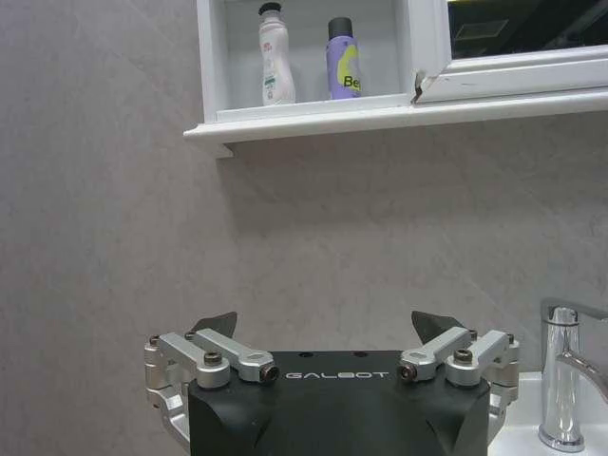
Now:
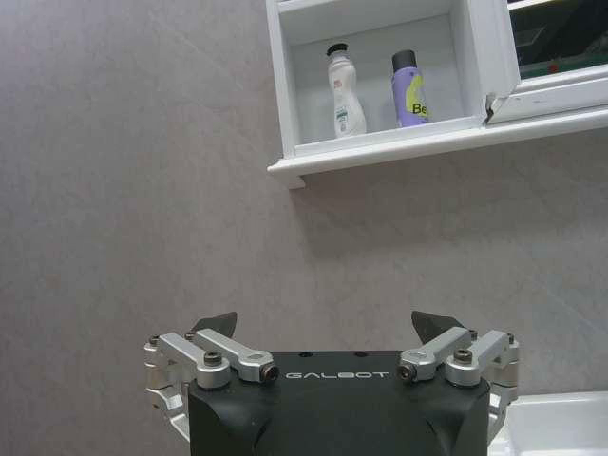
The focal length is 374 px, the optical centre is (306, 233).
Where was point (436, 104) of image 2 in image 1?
[371, 78]
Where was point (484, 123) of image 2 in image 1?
[413, 102]
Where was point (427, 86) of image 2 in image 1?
[362, 58]
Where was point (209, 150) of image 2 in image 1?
[131, 110]
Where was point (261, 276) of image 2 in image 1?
[182, 249]
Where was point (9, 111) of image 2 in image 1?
out of view
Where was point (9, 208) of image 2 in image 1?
out of view
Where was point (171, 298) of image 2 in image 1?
[84, 268]
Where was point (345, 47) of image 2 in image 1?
[278, 7]
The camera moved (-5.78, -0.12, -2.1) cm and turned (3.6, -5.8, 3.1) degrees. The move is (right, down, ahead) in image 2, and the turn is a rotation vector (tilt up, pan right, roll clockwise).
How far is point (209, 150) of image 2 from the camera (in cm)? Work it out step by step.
In image 1: (131, 110)
Lens distortion: small
With the camera's turn undone = (131, 110) rotated by (-3.6, 5.8, -3.1) degrees = (172, 148)
Disparity in x = 172 - 209 = -37 px
Pixels from centre = 172 - 306 = -134 px
Depth = (focal length * move right - pixels from centre * move ahead) / disparity = (374 * (-5.78) - (-134) * (-2.1)) / (-37) = (-2161.72 - 281.4) / (-37) = -2443.12 / (-37) = 66.0 cm
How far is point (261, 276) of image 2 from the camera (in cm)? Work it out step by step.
In image 1: (182, 249)
Lens distortion: small
With the camera's turn undone = (182, 249) rotated by (-3.6, 5.8, -3.1) degrees = (224, 277)
Disparity in x = 224 - 261 = -37 px
Pixels from centre = 224 - 306 = -82 px
Depth = (focal length * move right - pixels from centre * move ahead) / disparity = (374 * (-5.78) - (-82) * (-2.1)) / (-37) = (-2161.72 - 172.2) / (-37) = -2333.92 / (-37) = 63.1 cm
